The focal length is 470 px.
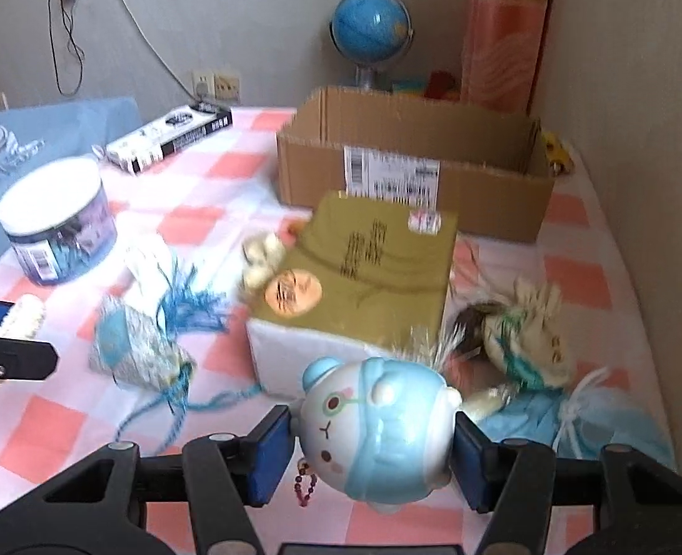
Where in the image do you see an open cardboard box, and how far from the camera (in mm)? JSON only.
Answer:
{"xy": [426, 169], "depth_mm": 351}

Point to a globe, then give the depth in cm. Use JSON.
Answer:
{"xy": [371, 32], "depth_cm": 102.9}

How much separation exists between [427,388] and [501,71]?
889 millimetres

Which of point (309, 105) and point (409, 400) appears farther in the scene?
point (309, 105)

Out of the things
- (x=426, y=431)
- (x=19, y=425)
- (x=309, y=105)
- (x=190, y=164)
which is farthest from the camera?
(x=190, y=164)

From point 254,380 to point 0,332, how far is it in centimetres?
15.2

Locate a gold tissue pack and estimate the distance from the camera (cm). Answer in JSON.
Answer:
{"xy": [362, 276], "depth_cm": 25.2}

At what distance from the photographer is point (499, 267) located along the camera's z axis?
13.86 inches

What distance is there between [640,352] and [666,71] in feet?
0.80

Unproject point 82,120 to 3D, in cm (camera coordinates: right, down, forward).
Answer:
(-54.1, -33.3, 82.7)

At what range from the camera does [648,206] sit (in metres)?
0.33

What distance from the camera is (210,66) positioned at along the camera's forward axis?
1367mm

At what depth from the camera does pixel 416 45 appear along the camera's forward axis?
1.21 meters

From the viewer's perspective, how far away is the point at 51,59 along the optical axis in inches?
54.44

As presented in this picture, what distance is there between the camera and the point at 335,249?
0.886 feet

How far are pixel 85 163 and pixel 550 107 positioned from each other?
0.71 meters

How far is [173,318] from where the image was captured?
30.0cm

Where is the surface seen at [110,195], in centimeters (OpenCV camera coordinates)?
(-24.6, -9.0, 44.9)

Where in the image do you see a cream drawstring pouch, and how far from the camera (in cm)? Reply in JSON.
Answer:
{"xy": [530, 333], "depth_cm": 25.9}

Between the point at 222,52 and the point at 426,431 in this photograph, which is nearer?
the point at 426,431

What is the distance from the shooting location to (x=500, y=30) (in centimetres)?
77.5

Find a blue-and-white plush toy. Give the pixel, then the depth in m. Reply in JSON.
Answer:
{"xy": [374, 432], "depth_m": 0.110}
